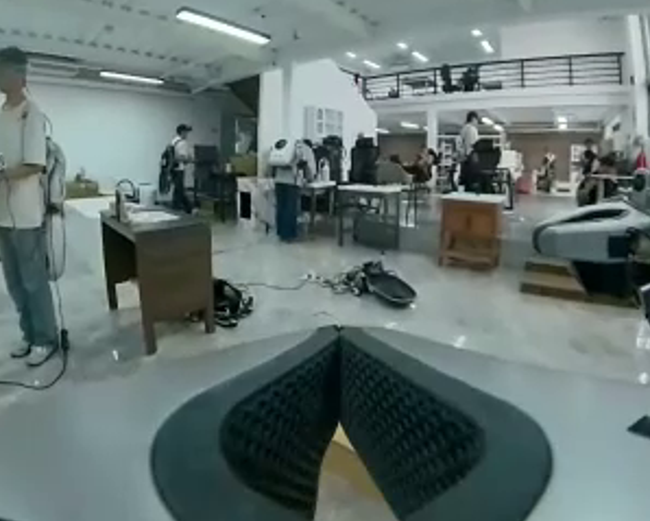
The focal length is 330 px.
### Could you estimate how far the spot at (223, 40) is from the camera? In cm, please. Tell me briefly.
Seen from the camera, the spot at (223, 40) lies at a depth of 387.4 cm.

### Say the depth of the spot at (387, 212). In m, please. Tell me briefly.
From the viewpoint of this photo, the spot at (387, 212) is 4.290 m away.

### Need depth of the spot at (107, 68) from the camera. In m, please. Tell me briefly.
In camera coordinates, the spot at (107, 68) has a depth of 4.387 m.

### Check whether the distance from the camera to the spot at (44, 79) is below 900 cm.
yes

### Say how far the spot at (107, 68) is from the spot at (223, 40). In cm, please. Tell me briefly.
The Euclidean distance from the spot at (107, 68) to the spot at (223, 40) measures 237.5 cm.

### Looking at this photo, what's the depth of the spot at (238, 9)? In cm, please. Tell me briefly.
The distance from the camera to the spot at (238, 9) is 300.7 cm.

